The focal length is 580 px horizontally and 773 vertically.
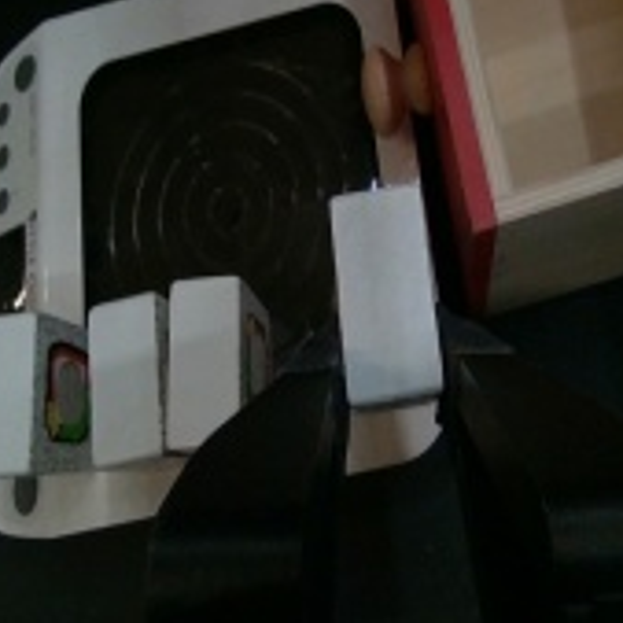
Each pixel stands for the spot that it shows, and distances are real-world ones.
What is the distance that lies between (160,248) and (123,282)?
0.016 metres

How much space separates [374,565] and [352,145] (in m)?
0.115

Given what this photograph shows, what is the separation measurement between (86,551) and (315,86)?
15.6cm

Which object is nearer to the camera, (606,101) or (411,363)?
(411,363)

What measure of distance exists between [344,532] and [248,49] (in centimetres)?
14.2

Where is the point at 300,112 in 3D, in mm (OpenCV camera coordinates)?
(-4, -57, 219)

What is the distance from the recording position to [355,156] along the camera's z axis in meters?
0.213

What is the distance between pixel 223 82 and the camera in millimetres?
226

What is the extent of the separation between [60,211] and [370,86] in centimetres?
12.3

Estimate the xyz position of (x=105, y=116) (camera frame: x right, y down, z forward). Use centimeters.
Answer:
(-8.1, -5.8, 23.3)

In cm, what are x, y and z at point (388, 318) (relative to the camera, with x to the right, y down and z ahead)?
(1.6, 0.1, 12.2)

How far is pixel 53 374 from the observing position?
18.5cm

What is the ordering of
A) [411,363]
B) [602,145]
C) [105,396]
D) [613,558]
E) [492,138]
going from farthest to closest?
[602,145], [105,396], [492,138], [411,363], [613,558]

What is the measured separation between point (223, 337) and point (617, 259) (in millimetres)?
130

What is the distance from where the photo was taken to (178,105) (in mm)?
229

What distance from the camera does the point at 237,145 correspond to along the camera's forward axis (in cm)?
22.2

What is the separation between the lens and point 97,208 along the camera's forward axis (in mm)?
227

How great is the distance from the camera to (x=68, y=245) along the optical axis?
224 millimetres

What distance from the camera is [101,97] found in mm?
234

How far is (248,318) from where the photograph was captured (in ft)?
0.589

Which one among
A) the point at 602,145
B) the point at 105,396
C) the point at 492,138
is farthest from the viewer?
the point at 602,145

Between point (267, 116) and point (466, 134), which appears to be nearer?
point (466, 134)

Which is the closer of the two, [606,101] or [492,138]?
[492,138]
